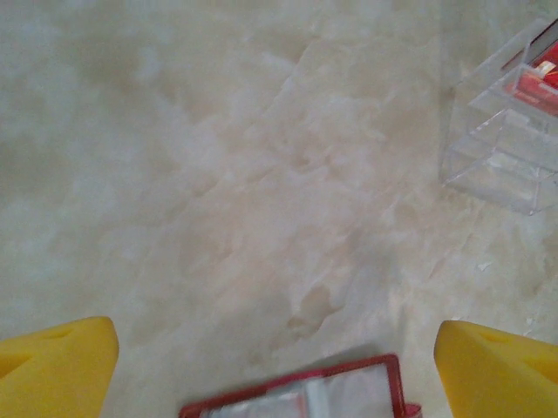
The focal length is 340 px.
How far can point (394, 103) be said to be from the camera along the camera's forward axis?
0.914ft

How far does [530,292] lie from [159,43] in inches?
14.62

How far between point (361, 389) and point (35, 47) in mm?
319

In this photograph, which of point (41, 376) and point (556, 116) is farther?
point (556, 116)

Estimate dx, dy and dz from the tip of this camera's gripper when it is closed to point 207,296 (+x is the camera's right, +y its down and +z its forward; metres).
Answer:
(-0.045, 0.022, 0.135)

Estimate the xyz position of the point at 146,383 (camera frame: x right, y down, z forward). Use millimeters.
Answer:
(-80, 109, 215)

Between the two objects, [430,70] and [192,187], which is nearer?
[192,187]

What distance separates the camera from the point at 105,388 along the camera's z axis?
91 millimetres

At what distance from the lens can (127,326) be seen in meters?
0.21

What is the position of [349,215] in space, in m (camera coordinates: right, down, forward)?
(0.058, 0.003, 0.261)

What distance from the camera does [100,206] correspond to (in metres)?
0.21

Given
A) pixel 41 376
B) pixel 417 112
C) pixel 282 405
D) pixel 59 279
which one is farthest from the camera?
pixel 417 112

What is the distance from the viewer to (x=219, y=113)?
23.7 cm

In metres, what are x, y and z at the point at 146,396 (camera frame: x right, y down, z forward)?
(-0.080, 0.117, 0.215)

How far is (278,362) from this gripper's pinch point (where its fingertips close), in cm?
16.3

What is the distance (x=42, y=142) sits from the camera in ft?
0.68

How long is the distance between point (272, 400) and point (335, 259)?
10.8cm

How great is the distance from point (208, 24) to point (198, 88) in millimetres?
47

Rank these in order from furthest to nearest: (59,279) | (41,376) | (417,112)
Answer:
(417,112) > (59,279) > (41,376)

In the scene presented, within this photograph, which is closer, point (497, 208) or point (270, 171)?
point (270, 171)

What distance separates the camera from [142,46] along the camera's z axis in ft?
0.74

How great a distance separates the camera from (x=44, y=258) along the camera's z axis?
0.665ft

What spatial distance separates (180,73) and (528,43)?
25.4 cm

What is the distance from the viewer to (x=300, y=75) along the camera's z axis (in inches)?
10.09

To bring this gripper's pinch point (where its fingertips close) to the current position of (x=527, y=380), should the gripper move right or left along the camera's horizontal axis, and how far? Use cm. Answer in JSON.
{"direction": "right", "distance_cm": 4.6}

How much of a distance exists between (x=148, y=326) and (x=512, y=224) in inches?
12.42

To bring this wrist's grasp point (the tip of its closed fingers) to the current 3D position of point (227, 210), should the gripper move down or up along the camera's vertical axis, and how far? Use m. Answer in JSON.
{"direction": "up", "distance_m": 0.035}
